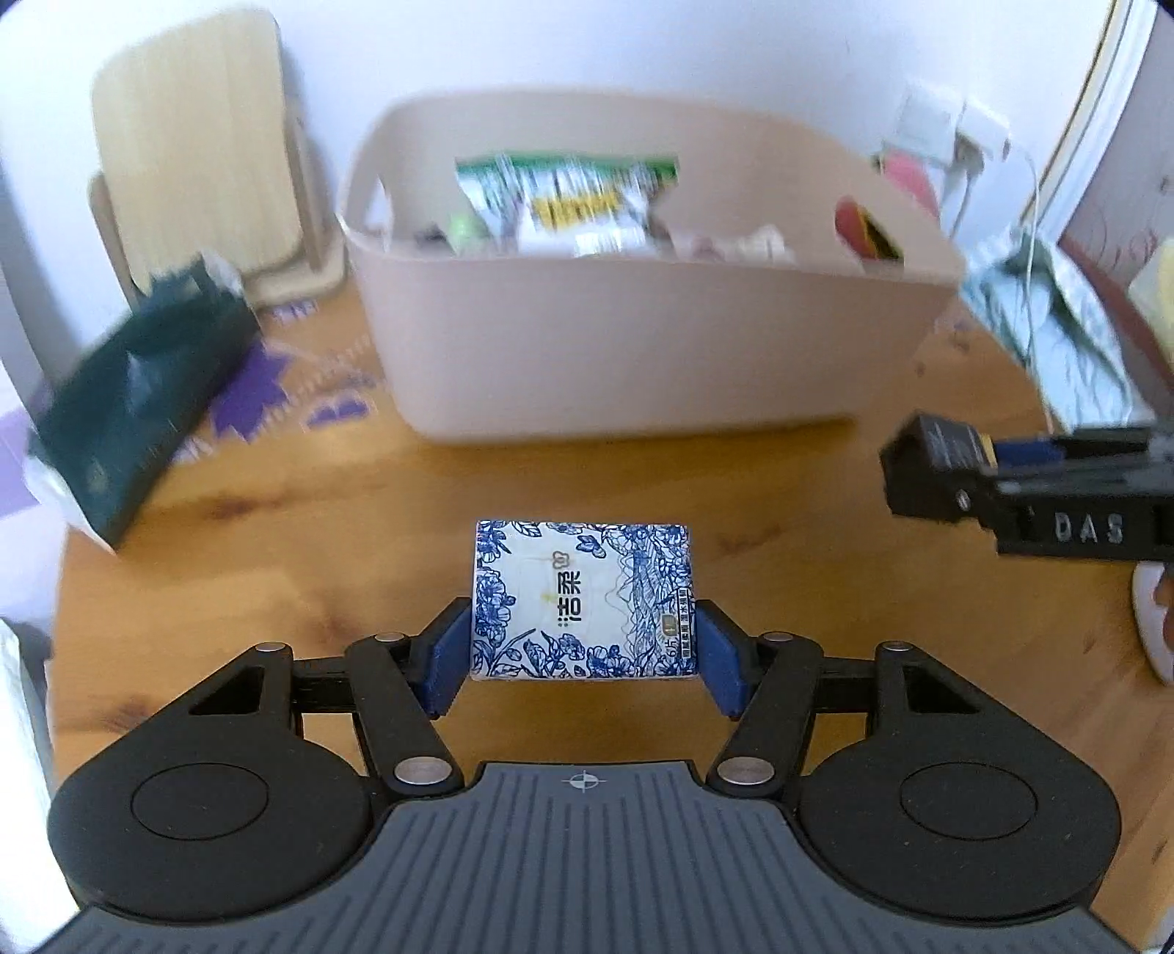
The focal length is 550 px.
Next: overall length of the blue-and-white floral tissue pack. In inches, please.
2 inches

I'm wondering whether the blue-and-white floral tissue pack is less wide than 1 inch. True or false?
false

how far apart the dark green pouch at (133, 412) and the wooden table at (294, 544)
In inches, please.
4 inches

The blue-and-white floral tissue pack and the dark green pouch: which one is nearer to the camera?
the blue-and-white floral tissue pack

